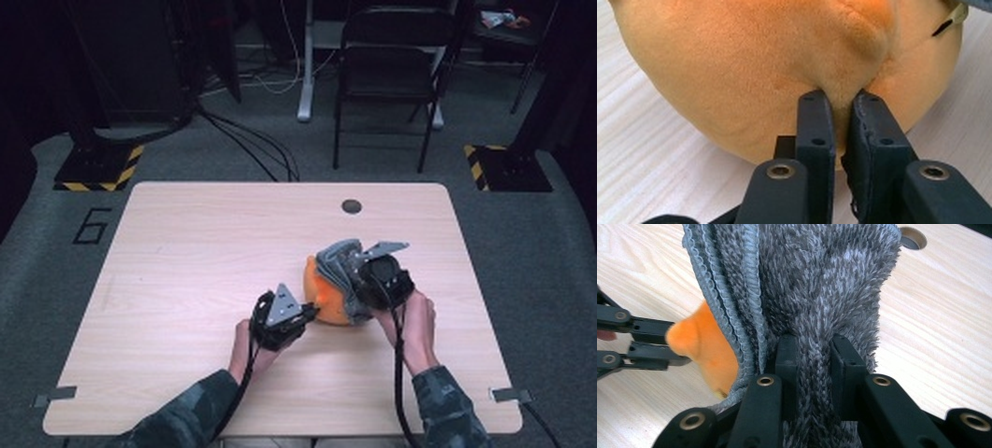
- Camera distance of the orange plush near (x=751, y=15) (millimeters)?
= 94
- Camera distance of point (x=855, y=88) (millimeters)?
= 97
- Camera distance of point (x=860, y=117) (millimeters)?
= 88
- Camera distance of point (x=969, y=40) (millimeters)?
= 222
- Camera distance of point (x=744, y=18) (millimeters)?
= 95
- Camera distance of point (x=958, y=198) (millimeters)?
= 60
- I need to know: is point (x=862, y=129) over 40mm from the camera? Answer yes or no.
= Yes.
